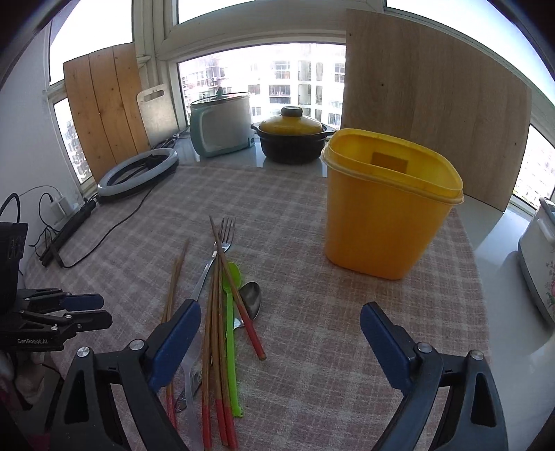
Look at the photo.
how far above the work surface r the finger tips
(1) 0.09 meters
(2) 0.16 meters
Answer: 1
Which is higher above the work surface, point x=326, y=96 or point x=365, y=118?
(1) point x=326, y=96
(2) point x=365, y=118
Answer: 1
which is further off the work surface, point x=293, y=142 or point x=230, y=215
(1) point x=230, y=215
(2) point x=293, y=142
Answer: 2
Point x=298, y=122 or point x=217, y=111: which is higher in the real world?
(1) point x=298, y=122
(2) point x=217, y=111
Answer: 2
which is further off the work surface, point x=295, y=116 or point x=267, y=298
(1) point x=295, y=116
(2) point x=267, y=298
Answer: 1
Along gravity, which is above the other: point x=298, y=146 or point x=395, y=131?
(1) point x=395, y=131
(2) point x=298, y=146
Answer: 1
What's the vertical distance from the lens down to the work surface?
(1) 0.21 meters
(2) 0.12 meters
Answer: 1
